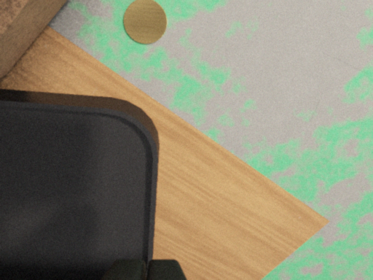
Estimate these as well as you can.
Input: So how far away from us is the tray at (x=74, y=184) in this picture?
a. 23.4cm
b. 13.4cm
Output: a
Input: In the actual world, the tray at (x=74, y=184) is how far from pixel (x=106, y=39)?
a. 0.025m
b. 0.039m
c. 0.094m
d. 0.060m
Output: c
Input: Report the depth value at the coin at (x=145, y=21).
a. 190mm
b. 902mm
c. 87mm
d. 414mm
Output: a
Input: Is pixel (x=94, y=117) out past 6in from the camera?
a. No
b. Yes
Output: b
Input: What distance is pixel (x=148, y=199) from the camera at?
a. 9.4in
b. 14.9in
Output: a
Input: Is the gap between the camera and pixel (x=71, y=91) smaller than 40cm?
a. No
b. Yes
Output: b
